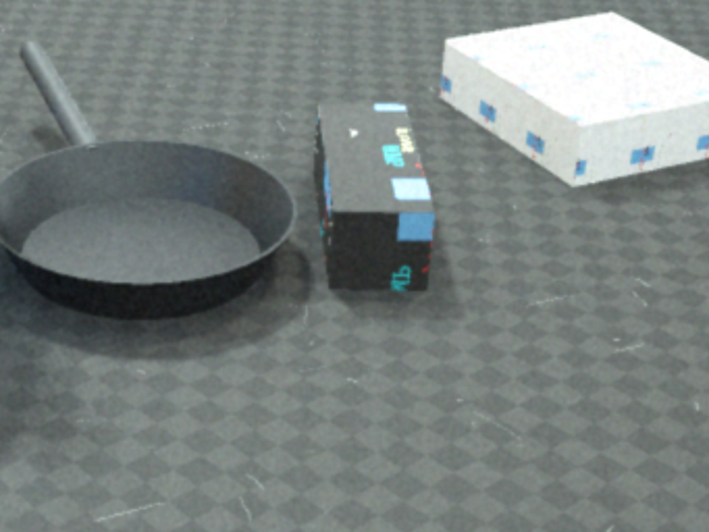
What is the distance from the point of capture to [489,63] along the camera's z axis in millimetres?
1448

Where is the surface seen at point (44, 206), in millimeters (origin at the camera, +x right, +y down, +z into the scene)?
(-250, -47, 1247)

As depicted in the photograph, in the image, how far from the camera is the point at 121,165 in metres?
1.29

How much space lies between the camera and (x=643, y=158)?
139.6cm

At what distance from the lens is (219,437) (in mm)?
1014

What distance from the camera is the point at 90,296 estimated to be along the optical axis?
1.11m

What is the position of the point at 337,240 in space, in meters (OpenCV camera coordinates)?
(-0.013, -0.019, 1.168)

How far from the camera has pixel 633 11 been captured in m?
1.77

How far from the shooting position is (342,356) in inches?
43.65

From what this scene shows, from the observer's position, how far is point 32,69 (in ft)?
4.48

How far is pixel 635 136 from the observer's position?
54.23 inches
